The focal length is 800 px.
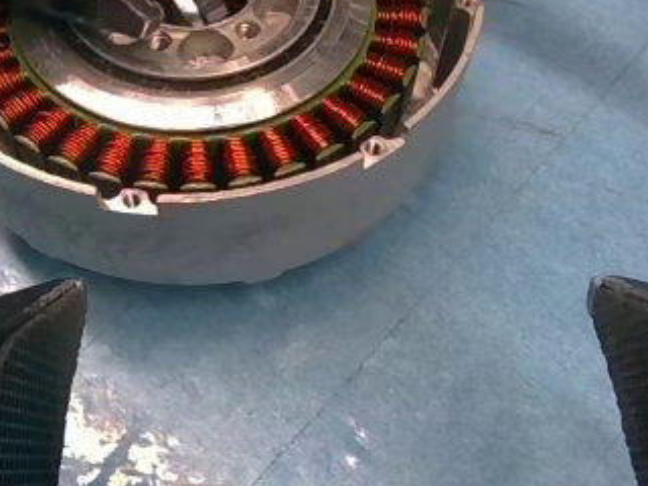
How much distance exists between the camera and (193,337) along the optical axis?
134 mm

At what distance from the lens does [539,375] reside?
0.452 feet

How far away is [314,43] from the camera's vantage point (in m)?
0.130

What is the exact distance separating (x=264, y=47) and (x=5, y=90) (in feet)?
0.136

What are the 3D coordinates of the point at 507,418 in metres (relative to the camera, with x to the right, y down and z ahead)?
(0.029, 0.028, 0.134)

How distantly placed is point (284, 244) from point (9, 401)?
5.3 cm

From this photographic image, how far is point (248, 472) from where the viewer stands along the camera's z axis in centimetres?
12.5

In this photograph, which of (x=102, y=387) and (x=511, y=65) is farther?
(x=511, y=65)

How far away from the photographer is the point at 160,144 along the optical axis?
0.390ft

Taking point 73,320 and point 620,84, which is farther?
point 620,84

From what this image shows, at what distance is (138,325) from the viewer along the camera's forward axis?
0.441ft

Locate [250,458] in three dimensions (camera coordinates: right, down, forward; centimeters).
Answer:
(-1.2, 3.4, 12.6)

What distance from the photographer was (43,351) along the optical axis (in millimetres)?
85

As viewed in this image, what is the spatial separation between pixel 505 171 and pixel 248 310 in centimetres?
5.8

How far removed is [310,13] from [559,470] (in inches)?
3.29

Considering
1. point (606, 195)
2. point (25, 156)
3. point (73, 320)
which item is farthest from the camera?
point (606, 195)

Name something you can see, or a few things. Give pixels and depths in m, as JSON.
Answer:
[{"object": "motor housing", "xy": [197, 110], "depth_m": 0.122}]

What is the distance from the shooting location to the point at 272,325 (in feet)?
0.449
